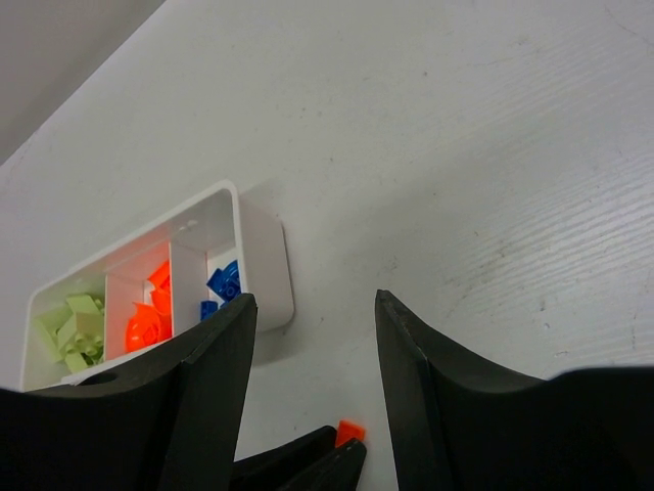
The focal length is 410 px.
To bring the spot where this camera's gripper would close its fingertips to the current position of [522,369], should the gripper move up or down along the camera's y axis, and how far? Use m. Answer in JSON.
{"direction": "down", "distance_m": 0.042}

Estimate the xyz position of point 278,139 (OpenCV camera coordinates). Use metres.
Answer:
(-0.042, -0.091, 0.336)

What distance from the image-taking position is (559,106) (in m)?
0.222

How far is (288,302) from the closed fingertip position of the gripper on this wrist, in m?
0.133

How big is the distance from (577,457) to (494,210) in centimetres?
21.2

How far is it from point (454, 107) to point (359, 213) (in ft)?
0.298

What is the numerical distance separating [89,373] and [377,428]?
0.213 m

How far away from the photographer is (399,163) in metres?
0.270

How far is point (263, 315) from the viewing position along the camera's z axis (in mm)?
249

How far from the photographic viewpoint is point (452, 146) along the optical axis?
0.251 metres

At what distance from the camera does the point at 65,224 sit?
0.509 meters

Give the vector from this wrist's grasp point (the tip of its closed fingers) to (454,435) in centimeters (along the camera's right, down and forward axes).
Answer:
(2.3, 0.7, -9.3)

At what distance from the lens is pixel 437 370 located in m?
0.076

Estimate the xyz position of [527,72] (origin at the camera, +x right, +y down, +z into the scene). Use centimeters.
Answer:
(11.8, -10.4, 23.6)

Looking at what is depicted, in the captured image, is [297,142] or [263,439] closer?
[263,439]

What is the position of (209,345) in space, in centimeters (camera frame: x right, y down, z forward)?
(-2.8, 2.3, 9.5)

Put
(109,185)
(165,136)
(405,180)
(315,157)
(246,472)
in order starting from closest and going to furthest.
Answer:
(246,472), (405,180), (315,157), (165,136), (109,185)

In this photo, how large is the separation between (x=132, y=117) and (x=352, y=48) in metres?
0.303

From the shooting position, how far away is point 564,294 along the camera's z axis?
0.658 ft

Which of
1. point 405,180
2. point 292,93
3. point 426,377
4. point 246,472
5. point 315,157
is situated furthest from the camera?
point 292,93

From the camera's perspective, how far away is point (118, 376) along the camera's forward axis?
0.245 ft

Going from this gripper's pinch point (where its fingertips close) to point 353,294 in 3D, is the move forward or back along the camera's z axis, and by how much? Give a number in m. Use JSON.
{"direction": "forward", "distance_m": 0.116}

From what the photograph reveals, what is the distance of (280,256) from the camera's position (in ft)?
0.948

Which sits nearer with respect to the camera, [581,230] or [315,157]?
[581,230]

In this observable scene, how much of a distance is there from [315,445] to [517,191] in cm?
18.2

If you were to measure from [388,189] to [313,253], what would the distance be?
0.229 feet

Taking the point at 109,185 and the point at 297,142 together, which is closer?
the point at 297,142
